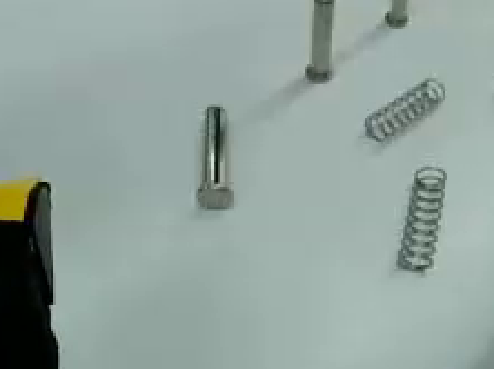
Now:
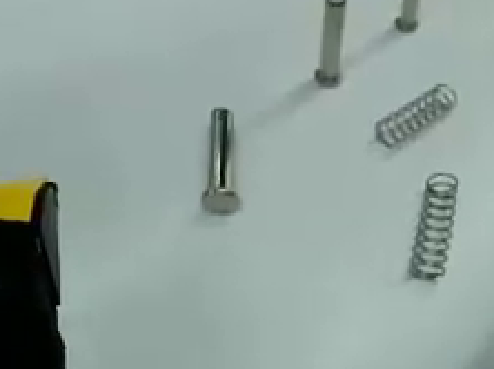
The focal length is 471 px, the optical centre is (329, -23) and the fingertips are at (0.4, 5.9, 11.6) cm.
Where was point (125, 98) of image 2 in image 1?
[119, 95]
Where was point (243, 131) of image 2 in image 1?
[236, 127]
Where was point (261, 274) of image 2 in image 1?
[252, 266]
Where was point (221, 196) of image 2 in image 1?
[215, 192]
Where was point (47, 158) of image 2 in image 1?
[43, 158]
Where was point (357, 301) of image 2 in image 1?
[351, 295]
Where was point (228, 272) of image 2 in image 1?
[223, 266]
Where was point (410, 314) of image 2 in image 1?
[399, 307]
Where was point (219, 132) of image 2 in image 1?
[212, 129]
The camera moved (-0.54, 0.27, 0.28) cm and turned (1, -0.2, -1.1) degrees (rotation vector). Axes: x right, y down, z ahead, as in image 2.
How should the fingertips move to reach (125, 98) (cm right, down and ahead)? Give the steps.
Same point in image 1: (119, 95)
Lens distortion: too large to triangulate
Estimated depth ≈ 24.3 cm
Right of the camera ≈ -11.5 cm
Down from the camera ≈ 6.9 cm
Offset = (right, down, depth) - fingertips = (-11.5, 6.9, 24.3) - (0.4, 5.9, 11.6) = (-11.9, 1.0, 12.7) cm
Between the fingers? no
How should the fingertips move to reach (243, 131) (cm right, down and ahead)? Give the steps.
Same point in image 1: (236, 127)
Lens distortion: small
With the camera's turn undone = (236, 127) rotated by (-1, 0.2, 1.1) degrees = (234, 134)
Disparity in x = 234 - 243 = -9 px, too small to triangulate
Estimated depth ≈ 23.3 cm
Right of the camera ≈ -4.4 cm
Down from the camera ≈ 8.0 cm
Offset = (right, down, depth) - fingertips = (-4.4, 8.0, 23.3) - (0.4, 5.9, 11.6) = (-4.8, 2.1, 11.7) cm
Between the fingers? no
